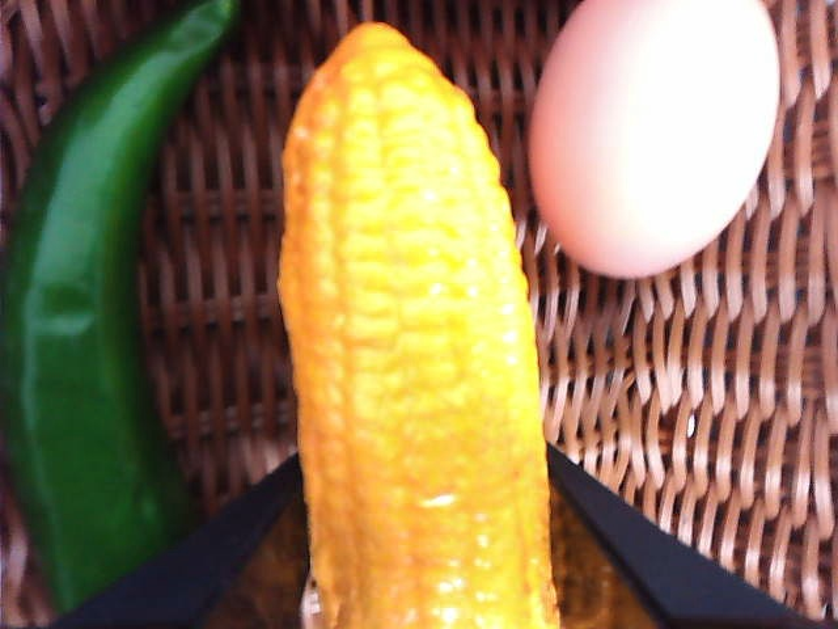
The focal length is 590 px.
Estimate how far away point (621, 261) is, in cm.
12.0
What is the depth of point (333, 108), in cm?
8.7
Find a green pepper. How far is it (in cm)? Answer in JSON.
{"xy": [79, 341], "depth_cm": 9.7}
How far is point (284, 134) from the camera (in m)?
0.126
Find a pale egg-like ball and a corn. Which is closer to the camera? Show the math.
Pale egg-like ball: at (655, 131), depth ≈ 10.7 cm
Corn: at (413, 355), depth ≈ 8.2 cm
Compare the depths: 8.2 < 10.7
Closer to the camera: corn
